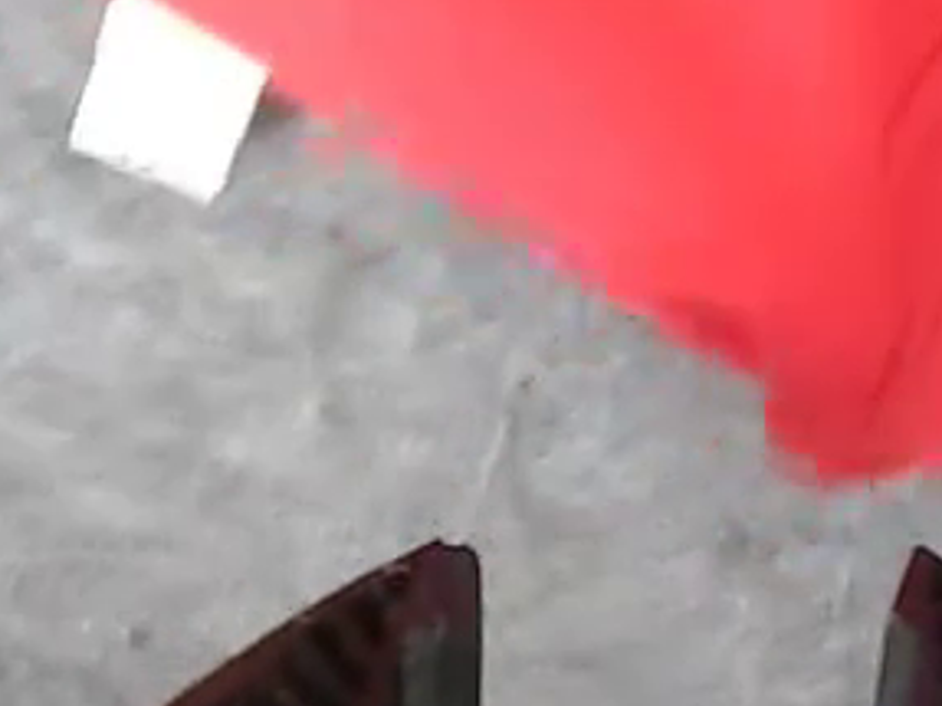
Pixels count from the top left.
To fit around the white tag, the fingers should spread 1.6 centimeters.
